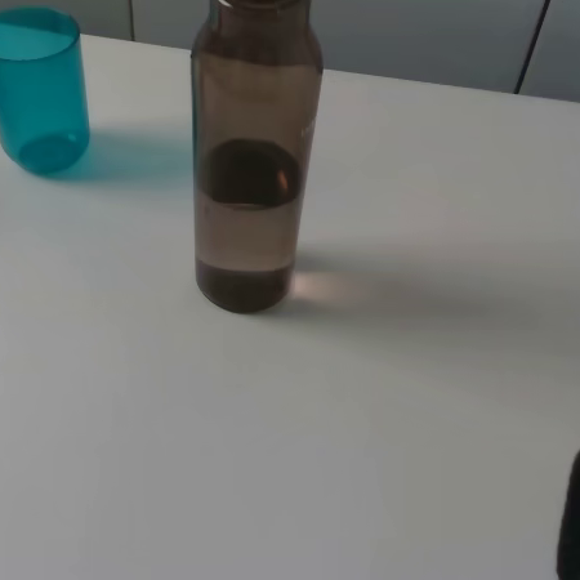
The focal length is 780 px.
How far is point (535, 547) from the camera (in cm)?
39.8
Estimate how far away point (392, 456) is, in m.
0.43
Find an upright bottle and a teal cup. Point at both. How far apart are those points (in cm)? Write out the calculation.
Upright bottle: pixel (258, 155), depth ≈ 39.8 cm
Teal cup: pixel (34, 90), depth ≈ 52.2 cm
Gap across the image ≈ 15.7 cm
Depth gap = 52.2 - 39.8 = 12.4 cm
Straight-line distance = √(gap across the image² + depth gap²) = √(15.7² + 12.4²) = 20.0 cm
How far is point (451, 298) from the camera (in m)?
0.51
